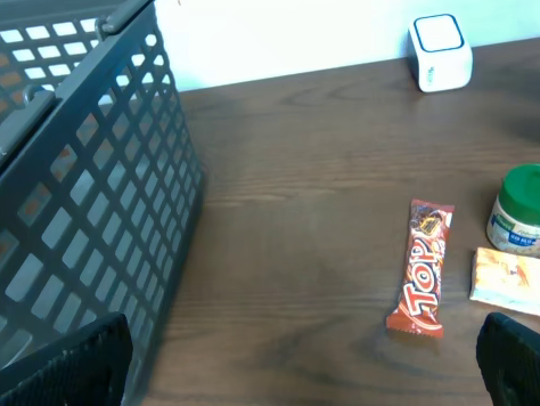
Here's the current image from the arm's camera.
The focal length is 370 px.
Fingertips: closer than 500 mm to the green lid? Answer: Yes.
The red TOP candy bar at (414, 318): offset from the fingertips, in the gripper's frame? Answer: 111 mm to the right, 191 mm down, 204 mm forward.
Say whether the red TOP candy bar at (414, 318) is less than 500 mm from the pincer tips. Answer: Yes.
